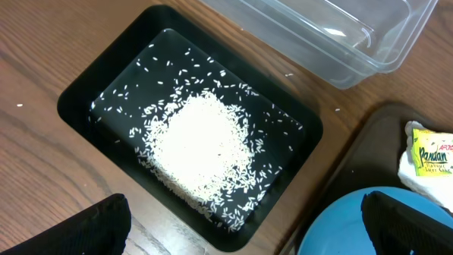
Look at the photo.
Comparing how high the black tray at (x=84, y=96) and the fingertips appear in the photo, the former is higher.
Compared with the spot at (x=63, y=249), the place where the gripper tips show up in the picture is higher.
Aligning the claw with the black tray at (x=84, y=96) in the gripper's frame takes 201 mm to the left and 37 mm down.
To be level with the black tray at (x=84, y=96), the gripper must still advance 216 mm.
